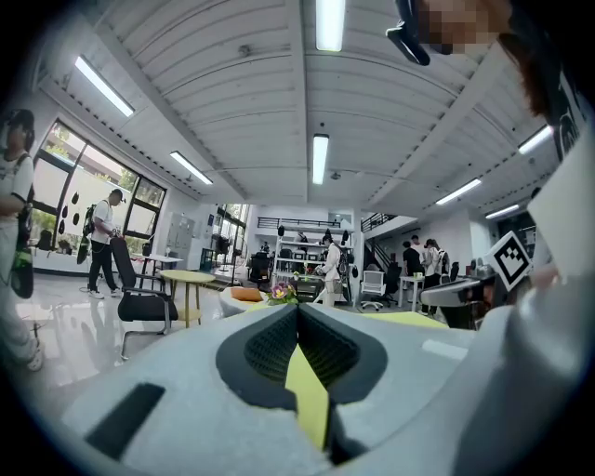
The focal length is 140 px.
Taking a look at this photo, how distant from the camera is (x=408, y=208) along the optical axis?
3616 millimetres

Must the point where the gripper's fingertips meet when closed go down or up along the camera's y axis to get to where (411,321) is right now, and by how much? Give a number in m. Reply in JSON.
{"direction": "down", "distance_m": 0.312}

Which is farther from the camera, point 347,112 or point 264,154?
point 264,154

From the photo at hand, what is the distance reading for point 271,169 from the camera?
286.5 cm

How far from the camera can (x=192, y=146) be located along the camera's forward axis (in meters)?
1.865

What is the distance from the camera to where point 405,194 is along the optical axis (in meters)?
2.999

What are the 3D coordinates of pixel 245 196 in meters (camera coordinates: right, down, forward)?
(-1.529, -1.171, 4.062)

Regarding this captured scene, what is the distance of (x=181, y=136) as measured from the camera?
1.581 meters

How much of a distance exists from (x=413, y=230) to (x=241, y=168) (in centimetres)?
576.8

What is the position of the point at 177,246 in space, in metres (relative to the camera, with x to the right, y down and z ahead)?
(-3.235, 0.325, 3.138)

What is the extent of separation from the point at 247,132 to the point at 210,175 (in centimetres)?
178.9

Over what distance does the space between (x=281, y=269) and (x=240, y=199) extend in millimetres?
2458

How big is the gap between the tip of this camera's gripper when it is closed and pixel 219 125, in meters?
2.671

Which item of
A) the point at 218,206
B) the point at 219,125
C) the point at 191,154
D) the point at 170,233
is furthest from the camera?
the point at 218,206

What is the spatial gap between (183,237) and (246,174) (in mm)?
2543

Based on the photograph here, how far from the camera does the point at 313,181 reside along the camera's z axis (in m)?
2.581

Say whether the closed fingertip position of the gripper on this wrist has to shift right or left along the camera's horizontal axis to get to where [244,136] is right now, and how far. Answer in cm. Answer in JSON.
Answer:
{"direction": "left", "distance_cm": 85.0}

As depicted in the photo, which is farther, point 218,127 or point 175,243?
point 175,243

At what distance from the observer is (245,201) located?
4135mm

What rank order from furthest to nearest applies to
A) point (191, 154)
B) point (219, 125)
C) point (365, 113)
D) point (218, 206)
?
point (218, 206) > point (191, 154) > point (219, 125) > point (365, 113)

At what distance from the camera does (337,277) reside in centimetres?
236.1

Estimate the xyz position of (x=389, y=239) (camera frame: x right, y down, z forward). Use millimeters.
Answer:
(3637, 175, 4902)

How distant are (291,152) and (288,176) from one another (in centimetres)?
75.7

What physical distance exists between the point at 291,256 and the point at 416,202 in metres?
3.813

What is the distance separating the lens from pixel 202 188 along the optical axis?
3.695 metres

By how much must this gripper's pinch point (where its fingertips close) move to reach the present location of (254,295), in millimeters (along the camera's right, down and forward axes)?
(-768, 1046, 2270)

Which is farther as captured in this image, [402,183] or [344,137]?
[402,183]
